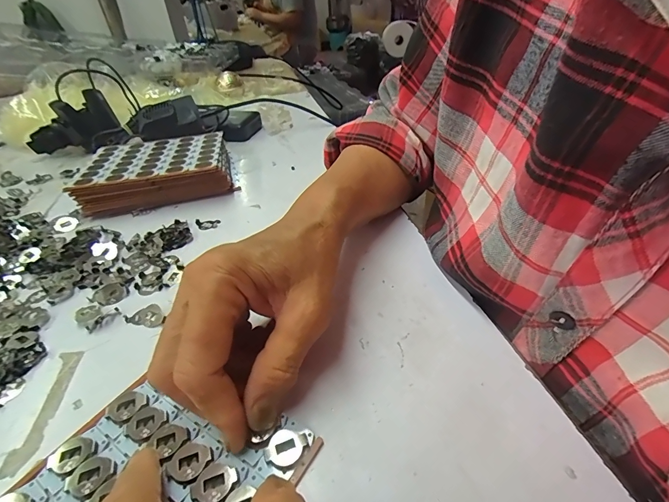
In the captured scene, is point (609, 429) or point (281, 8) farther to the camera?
point (281, 8)

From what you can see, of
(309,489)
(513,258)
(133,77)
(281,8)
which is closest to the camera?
(309,489)

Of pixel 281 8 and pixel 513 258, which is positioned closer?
pixel 513 258

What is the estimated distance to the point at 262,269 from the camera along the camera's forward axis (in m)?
0.177

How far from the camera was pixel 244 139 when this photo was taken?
536mm

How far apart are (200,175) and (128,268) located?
0.394ft

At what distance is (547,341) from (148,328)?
0.257m

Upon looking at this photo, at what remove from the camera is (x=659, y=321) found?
15.0 cm

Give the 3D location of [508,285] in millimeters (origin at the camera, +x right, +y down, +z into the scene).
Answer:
(102, 21, 209)

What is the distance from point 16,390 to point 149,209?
0.210 meters

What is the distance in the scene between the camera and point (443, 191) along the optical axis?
11.11 inches

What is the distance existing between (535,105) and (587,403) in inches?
6.19

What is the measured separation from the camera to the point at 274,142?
52.7 centimetres

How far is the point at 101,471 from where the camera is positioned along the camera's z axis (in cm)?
17.3

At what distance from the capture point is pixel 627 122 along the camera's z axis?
0.130 metres

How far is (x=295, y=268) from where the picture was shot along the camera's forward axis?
18.5 cm

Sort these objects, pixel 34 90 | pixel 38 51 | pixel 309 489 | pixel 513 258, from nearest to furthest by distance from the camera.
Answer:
pixel 309 489 → pixel 513 258 → pixel 34 90 → pixel 38 51

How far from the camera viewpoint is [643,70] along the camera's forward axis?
0.126 m

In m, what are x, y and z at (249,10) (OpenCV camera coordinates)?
(-0.523, -1.484, 2.198)

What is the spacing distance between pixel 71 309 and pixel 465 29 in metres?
0.337

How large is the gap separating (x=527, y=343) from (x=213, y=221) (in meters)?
0.290

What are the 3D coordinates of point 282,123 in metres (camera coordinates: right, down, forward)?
(-0.085, -0.210, 0.586)

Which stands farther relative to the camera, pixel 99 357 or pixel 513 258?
pixel 99 357
